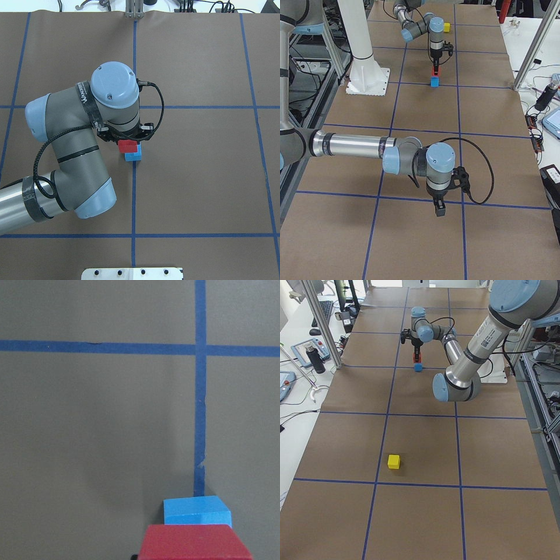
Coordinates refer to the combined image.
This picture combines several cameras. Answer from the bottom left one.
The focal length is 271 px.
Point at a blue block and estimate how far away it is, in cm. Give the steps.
Position in the image: (196, 511)
Opposite edges: (163, 509), (231, 512)
Span in the image = sqrt((231 - 163)^2 + (512 - 509)^2) = 68 px
Actual span: about 5.1 cm
Depth = focal length * actual span / span in the image = 271 * 5.1 / 68 = 20.3 cm
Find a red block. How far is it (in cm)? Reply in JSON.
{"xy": [195, 543], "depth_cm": 13.8}
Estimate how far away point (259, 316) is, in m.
0.25
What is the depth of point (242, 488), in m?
0.24
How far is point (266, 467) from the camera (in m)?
0.25
